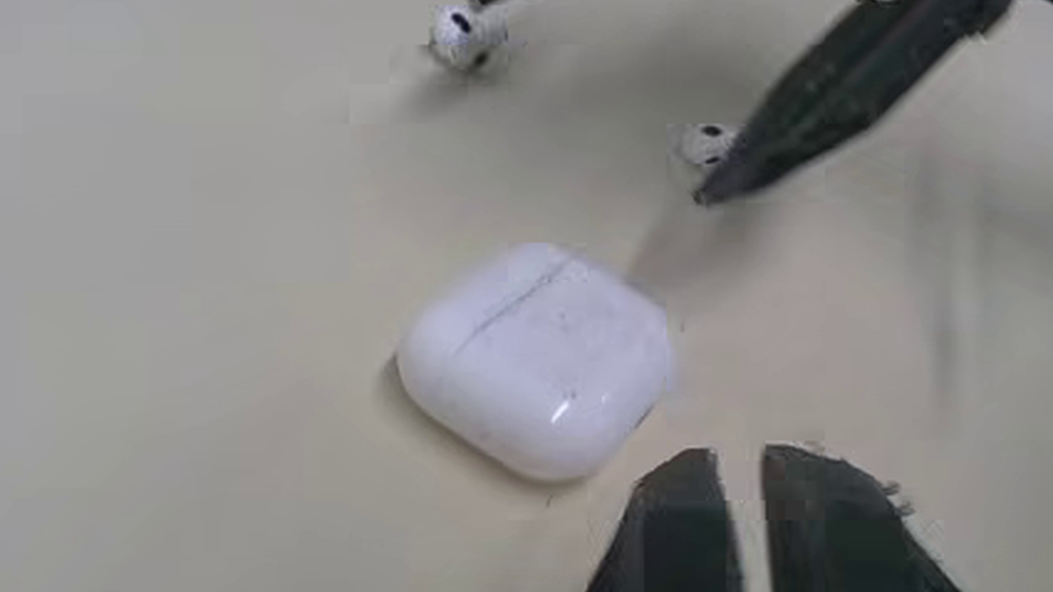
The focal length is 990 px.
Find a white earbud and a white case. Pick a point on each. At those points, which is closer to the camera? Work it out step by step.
White earbud: at (464, 40), depth ≈ 26.4 cm
White case: at (543, 357), depth ≈ 17.6 cm
Depths: 17.6 < 26.4
Answer: white case
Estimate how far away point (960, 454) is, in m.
0.23
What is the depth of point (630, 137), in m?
0.28
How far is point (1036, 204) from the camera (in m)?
0.35
